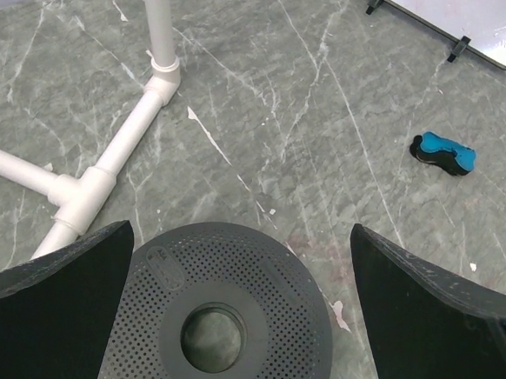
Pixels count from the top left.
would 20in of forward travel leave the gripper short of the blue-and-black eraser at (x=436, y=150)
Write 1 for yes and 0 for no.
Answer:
0
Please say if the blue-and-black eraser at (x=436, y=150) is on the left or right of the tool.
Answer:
right
